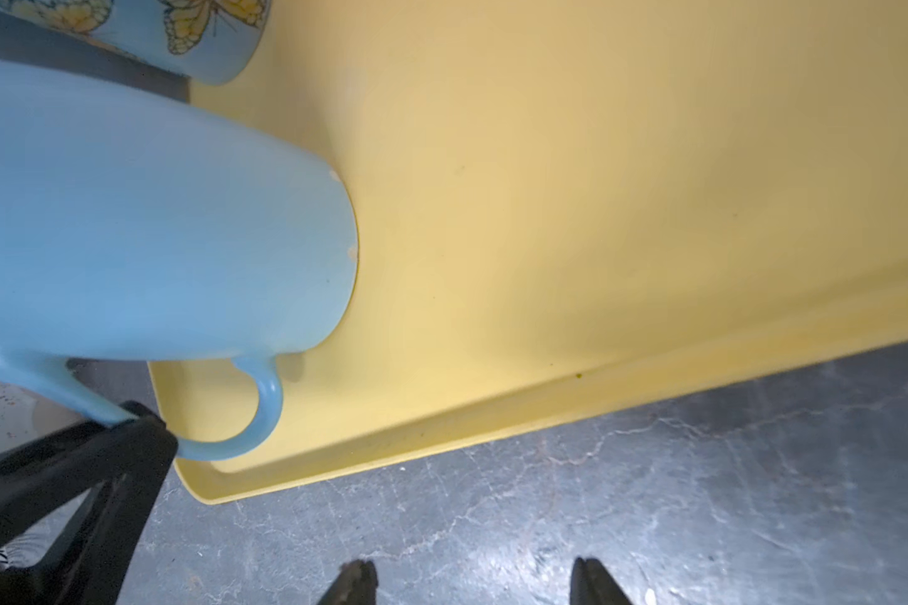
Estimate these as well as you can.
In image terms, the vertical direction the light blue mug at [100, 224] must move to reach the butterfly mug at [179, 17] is up.
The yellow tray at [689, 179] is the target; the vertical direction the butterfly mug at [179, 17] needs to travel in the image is down.
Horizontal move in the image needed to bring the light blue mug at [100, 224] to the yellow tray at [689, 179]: right.
